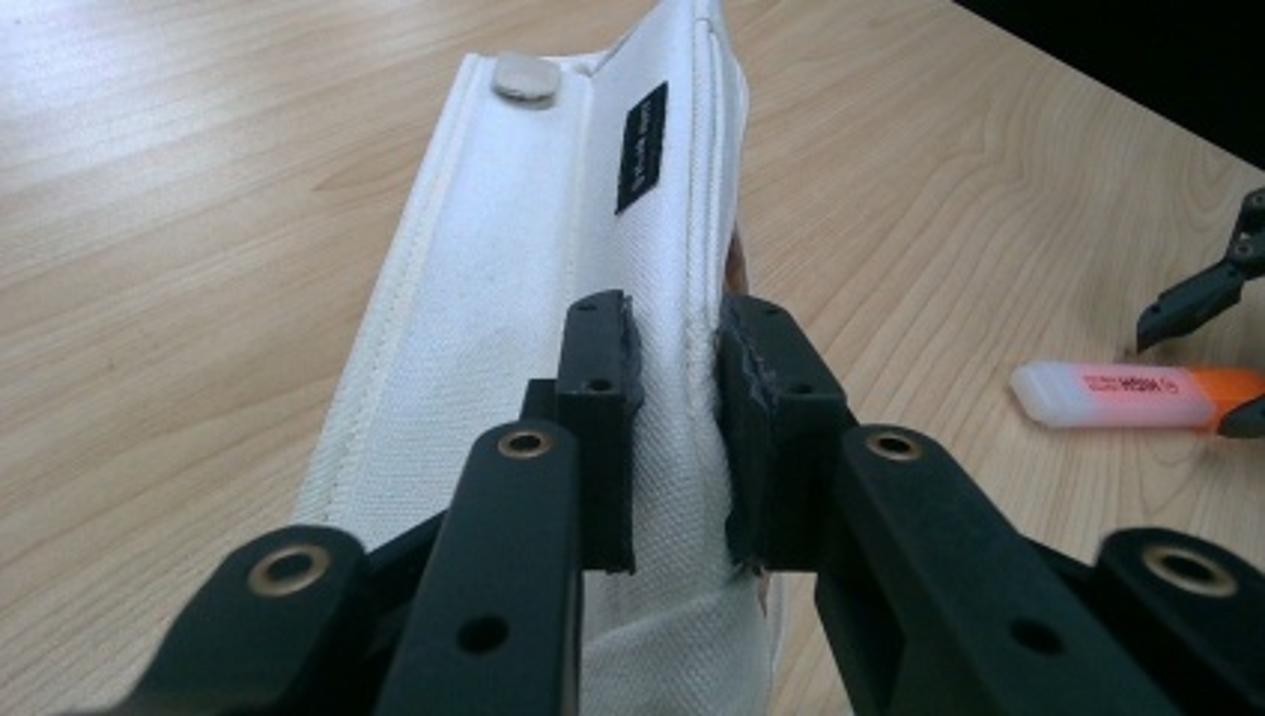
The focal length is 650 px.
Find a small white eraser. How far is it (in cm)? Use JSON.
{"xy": [529, 76], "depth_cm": 25.0}
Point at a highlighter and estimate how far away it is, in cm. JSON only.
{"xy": [1072, 395], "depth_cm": 23.2}
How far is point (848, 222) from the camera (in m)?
0.286
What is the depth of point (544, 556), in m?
0.059
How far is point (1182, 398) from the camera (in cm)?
24.6
